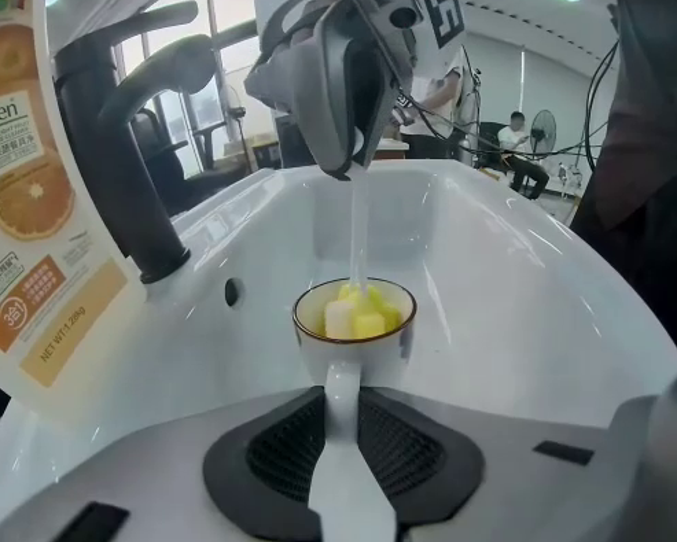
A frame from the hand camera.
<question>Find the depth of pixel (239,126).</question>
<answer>2701 mm.</answer>
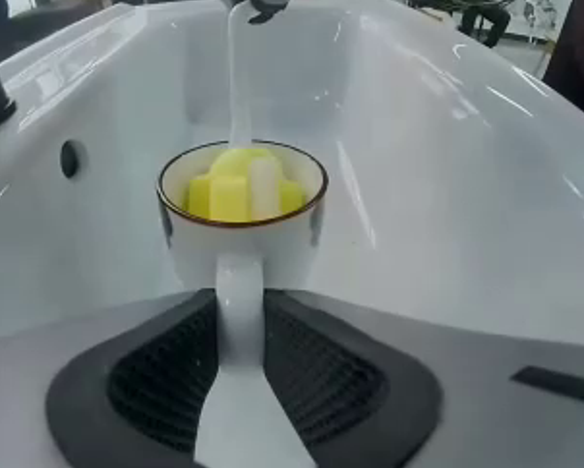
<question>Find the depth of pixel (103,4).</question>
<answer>2136 mm.</answer>
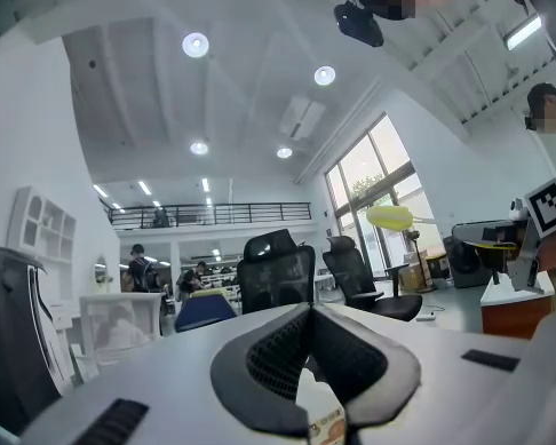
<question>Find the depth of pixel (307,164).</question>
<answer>6556 mm.</answer>
